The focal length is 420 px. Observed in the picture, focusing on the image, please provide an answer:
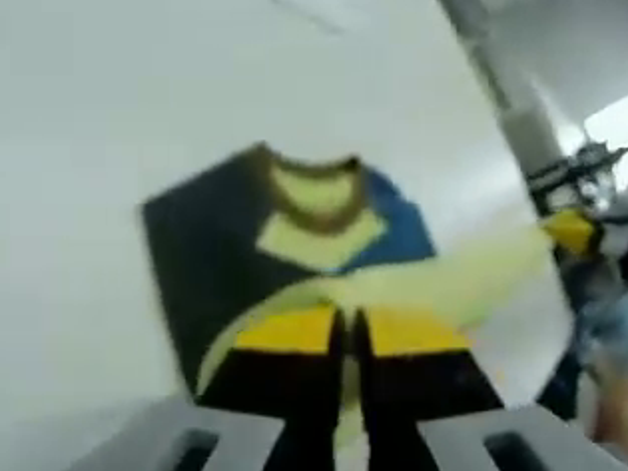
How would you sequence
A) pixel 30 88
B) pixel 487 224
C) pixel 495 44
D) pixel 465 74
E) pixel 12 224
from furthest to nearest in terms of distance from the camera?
pixel 495 44 → pixel 465 74 → pixel 487 224 → pixel 30 88 → pixel 12 224

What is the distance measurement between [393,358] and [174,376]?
168 millimetres

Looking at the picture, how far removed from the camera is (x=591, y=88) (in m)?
3.83

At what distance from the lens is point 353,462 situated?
0.29 meters

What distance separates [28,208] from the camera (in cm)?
18.6

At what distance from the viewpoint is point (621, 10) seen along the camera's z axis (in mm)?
3413

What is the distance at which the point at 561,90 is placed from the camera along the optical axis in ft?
13.29

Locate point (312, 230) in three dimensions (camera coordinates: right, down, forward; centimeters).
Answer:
(-0.2, -0.4, 33.3)

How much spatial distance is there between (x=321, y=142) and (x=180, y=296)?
21.9 cm

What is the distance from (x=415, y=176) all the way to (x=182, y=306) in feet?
1.20

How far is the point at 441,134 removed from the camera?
24.95 inches

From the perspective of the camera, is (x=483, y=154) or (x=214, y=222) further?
(x=483, y=154)

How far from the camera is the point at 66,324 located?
18.6 centimetres

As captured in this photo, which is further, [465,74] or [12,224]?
[465,74]

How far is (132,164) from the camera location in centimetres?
24.1

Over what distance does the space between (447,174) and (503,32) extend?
483.4 cm

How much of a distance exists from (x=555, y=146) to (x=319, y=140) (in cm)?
217.5

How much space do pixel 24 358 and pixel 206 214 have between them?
0.15 metres

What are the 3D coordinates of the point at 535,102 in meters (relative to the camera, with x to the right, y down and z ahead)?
(1.312, -0.730, 2.173)

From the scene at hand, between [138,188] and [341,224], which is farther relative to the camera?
[341,224]

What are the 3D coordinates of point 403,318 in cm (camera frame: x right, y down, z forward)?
(2.3, 2.2, 10.8)

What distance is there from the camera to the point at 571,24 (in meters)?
3.81

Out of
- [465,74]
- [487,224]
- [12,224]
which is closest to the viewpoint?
[12,224]
